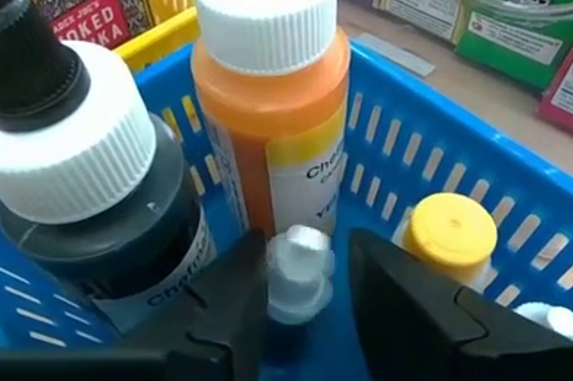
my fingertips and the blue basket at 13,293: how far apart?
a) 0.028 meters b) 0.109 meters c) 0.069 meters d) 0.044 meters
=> c
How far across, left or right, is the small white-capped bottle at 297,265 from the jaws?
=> Left: 0.005 meters.
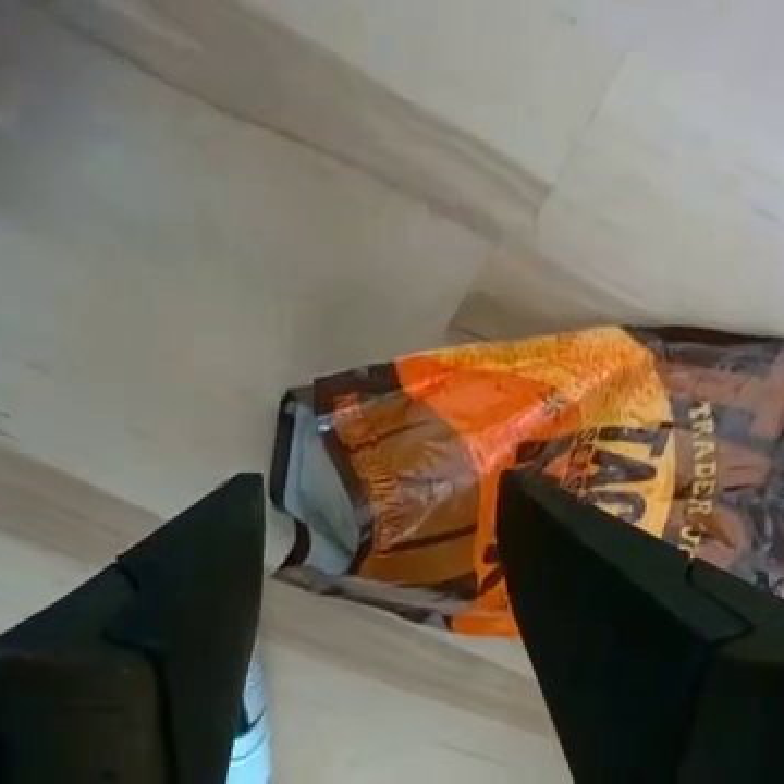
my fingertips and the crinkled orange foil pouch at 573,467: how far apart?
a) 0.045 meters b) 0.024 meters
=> a
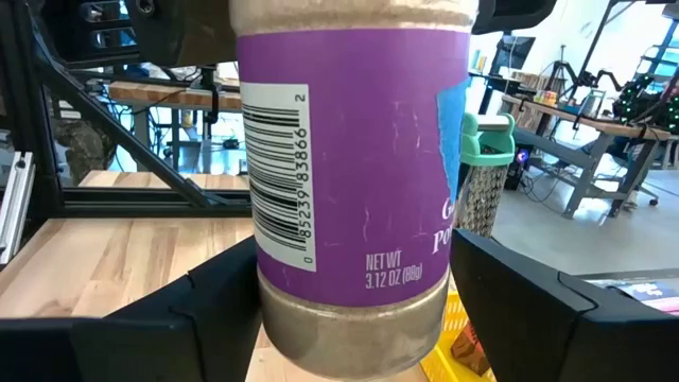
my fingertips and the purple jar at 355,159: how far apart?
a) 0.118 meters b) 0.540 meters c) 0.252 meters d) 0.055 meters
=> d
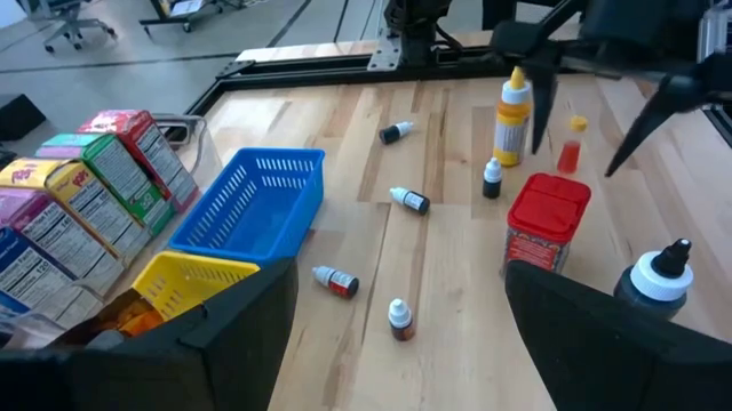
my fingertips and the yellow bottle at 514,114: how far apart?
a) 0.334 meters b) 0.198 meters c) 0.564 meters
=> a
